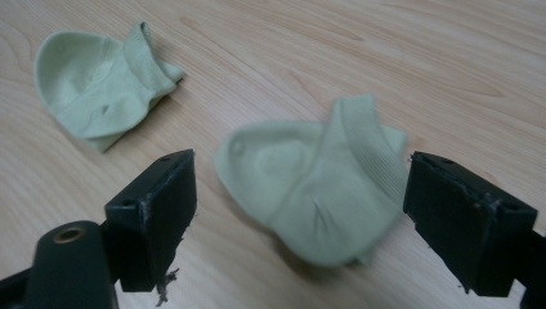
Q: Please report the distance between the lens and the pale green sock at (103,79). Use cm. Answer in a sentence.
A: The range from the camera to the pale green sock at (103,79) is 20.8 centimetres.
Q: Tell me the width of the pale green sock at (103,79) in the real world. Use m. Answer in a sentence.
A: A gripper closing on the pale green sock at (103,79) needs an opening of about 0.085 metres.
